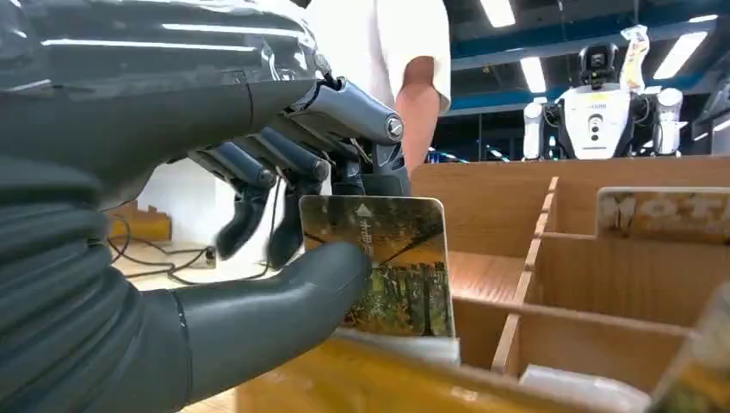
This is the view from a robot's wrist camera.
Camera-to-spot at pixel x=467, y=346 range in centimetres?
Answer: 13.7 cm
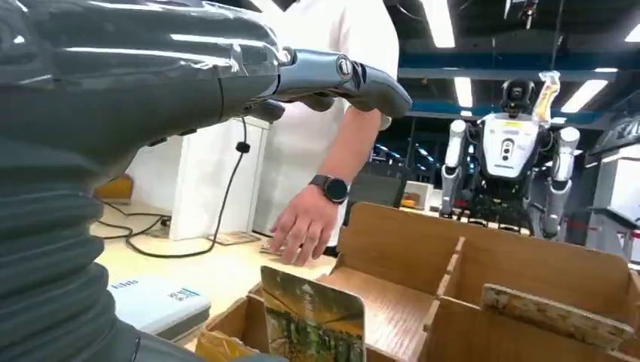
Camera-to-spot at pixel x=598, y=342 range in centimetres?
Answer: 14.4 cm
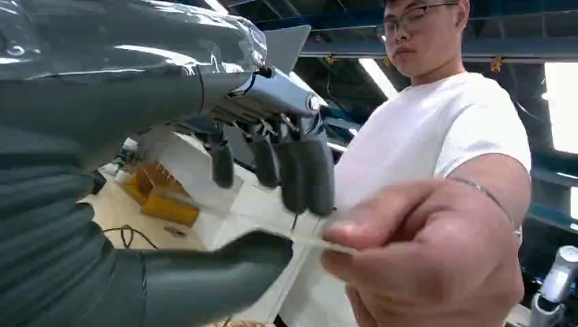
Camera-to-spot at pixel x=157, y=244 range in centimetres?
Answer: 60.5 cm
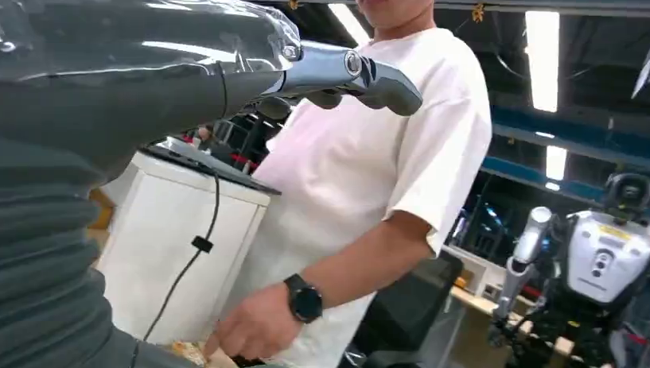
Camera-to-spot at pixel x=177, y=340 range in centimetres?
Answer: 47.2 cm
